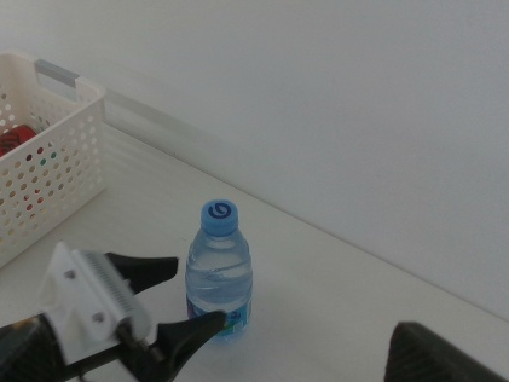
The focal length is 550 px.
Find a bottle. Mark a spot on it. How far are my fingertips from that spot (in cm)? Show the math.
Where the fingertips would meet: pixel (220, 363), depth ≈ 11.9 cm
Bottle: pixel (220, 271), depth ≈ 46.9 cm
Ahead = object depth - fingertip depth = 46.9 - 11.9 = 35.0 cm
Right of the fingertips ≈ 1.9 cm
Down from the fingertips ≈ 1.5 cm
Total distance = √(ahead² + right² + down²) = √(35.0² + 1.9² + 1.5²) = 35.1 cm
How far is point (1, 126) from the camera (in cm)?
73.8
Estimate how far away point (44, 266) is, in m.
0.637
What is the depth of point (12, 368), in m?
0.096
